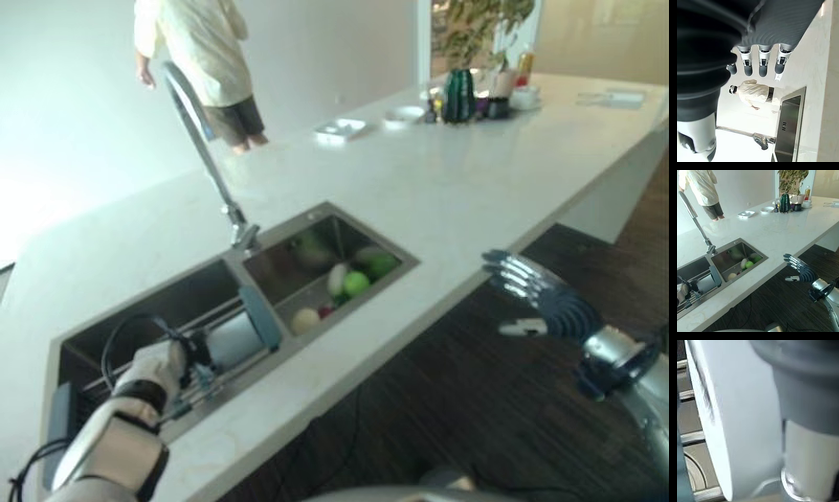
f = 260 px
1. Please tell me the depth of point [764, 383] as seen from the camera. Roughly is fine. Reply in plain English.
Somewhere near 3in.
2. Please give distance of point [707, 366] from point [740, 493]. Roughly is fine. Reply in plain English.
Roughly 2in in a straight line.
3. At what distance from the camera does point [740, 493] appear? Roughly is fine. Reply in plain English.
4in.
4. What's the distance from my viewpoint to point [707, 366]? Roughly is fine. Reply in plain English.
Estimated at 3in.
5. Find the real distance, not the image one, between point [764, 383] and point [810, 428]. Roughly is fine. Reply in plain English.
The distance is about 1in.
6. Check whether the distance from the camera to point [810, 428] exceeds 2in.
Yes.
